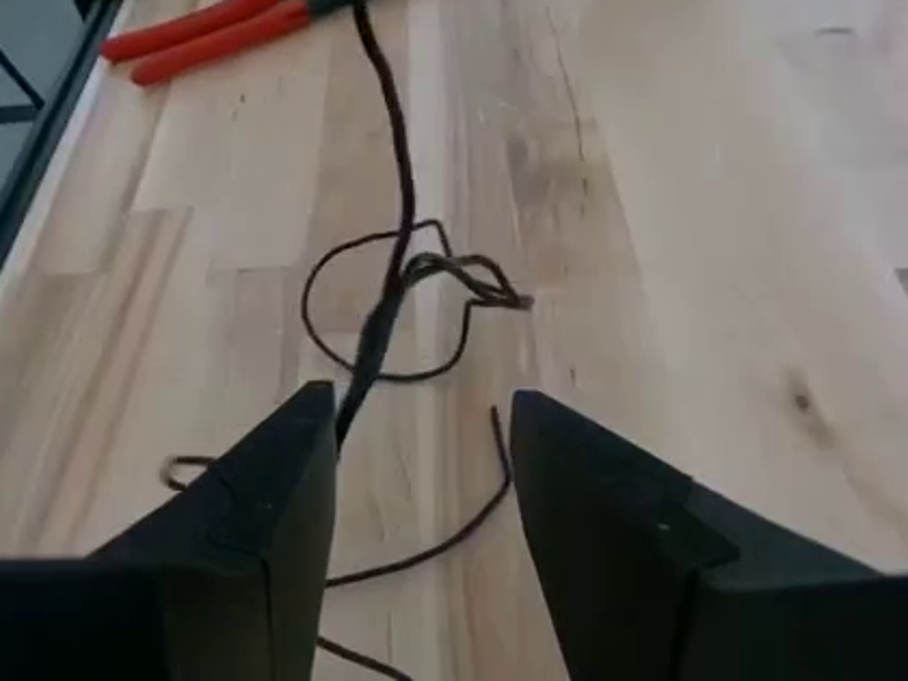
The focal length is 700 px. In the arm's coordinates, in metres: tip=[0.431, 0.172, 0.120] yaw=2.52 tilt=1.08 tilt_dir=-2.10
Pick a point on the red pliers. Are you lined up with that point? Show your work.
Red pliers: pixel (277, 7)
Going straight down, the gripper lands at: (468, 633)
Gap right in the image ≈ -0.077 m
Gap up in the image ≈ 0.330 m
Image right, in the arm's axes = (cos(yaw), sin(yaw)) = (cos(2.52), sin(2.52)) = (-0.813, 0.582)
Image up, in the arm's axes = (-sin(yaw), cos(yaw)) = (-0.582, -0.813)
Move = gap right · image right + gap up · image up = -0.077 · (-0.813, 0.582) + 0.330 · (-0.582, -0.813) = (-0.129, -0.313) m
Target = tip + move = (0.431, 0.172) + (-0.129, -0.313) = (0.302, -0.141) m
Length of the move = √((-0.129)² + (-0.313)²) = 0.339 m
Lined up (within 0.02 m)? 0.339 ≥ 0.02, so no
